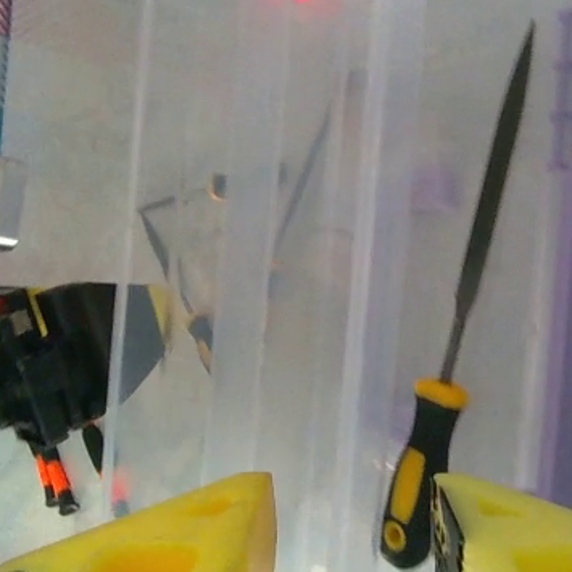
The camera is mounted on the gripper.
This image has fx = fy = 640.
The lateral correction needed for the yellow-and-black-handled file at pixel (424,463) is to the right.
The forward offset of the yellow-and-black-handled file at pixel (424,463) from the gripper's fingertips along the gripper's axis is 81mm.
